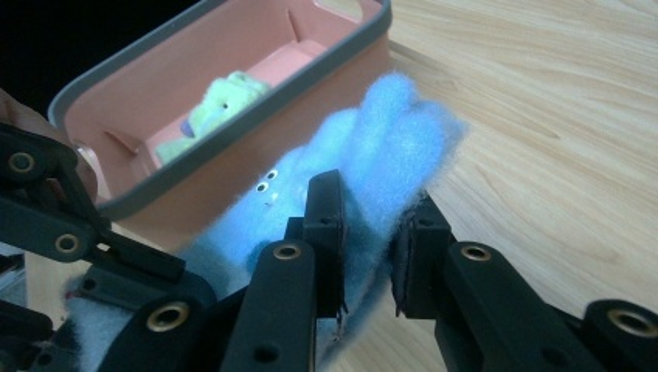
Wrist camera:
Q1. If I'm looking through this camera, how far away is the pale green plush glove at pixel (213, 106)?
Options: 0.296 m | 0.073 m | 0.147 m
A1. 0.296 m

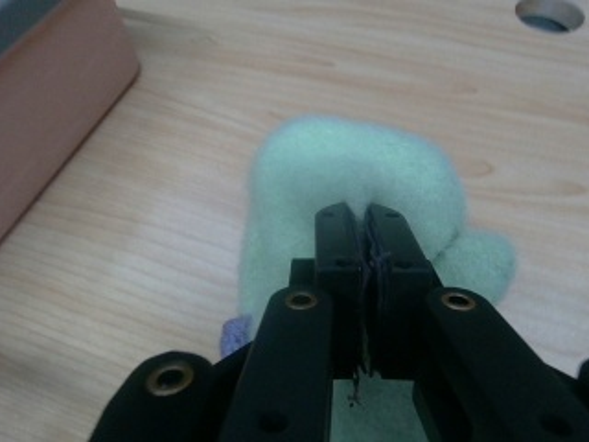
Q2. If I'm looking through this camera, how far away is the point at (400, 28)?
Options: 0.200 m | 0.297 m
A2. 0.297 m

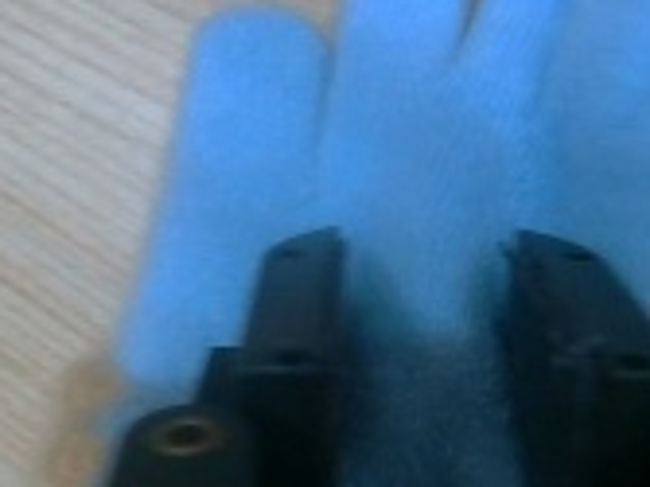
Q3. If I'm looking through this camera, how far away is the point at (223, 9)?
Options: 0.137 m | 0.076 m
A3. 0.137 m

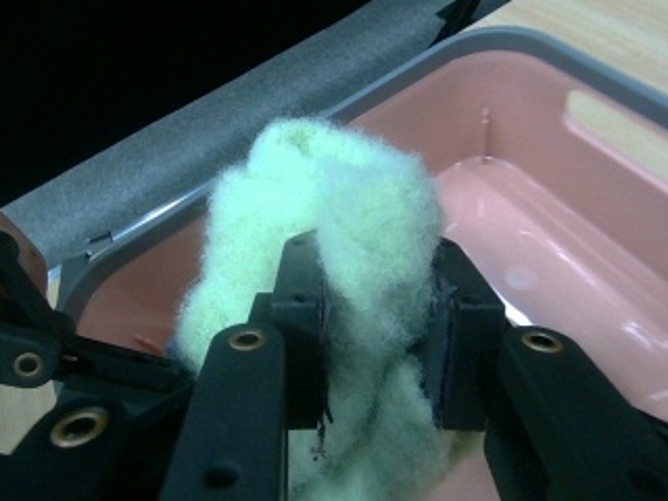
Q4. If I'm looking through this camera, how far away is the point at (401, 228)?
Options: 0.043 m | 0.083 m
A4. 0.083 m

